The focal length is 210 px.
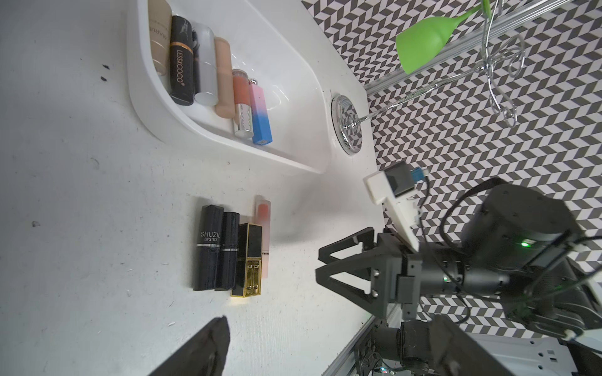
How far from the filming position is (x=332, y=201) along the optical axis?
1.560 ft

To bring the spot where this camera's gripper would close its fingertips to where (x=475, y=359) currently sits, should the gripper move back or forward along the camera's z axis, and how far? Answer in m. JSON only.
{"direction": "back", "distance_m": 0.028}

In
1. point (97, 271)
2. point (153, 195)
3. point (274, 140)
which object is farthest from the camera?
point (274, 140)

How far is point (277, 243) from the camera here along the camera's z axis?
1.024ft

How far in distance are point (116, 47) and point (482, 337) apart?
0.689 metres

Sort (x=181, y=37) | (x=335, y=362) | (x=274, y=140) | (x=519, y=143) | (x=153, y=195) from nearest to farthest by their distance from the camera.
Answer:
(x=153, y=195) → (x=181, y=37) → (x=274, y=140) → (x=335, y=362) → (x=519, y=143)

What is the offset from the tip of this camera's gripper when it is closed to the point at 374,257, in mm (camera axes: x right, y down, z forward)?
(53, -1, 109)

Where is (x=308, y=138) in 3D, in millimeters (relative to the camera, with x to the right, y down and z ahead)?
(-17, -100, 349)

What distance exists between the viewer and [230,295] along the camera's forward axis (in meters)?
0.238

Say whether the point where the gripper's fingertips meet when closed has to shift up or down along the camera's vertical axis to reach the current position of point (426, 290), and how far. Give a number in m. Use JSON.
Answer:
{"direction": "down", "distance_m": 0.037}

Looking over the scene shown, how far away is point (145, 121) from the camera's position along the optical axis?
0.589ft

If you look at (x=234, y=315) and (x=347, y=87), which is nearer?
(x=234, y=315)

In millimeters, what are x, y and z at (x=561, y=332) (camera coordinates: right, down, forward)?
(226, 114, 194)

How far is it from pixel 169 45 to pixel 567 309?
0.444m

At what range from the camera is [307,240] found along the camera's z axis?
0.375m

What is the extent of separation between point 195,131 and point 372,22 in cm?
64.6

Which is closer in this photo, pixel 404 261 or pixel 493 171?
pixel 404 261

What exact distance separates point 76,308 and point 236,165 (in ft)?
0.595

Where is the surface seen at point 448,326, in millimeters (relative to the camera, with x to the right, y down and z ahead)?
(50, 45, 83)

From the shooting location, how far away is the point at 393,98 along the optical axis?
2.710 feet

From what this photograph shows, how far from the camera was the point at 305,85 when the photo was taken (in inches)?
13.45

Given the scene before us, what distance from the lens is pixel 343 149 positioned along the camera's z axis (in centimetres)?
56.4

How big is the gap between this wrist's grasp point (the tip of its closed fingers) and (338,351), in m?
0.375

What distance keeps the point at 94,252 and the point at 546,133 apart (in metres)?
0.942

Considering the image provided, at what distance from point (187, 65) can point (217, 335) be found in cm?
24.1

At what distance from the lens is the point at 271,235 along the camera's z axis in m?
0.307

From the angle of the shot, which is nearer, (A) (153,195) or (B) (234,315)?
(A) (153,195)
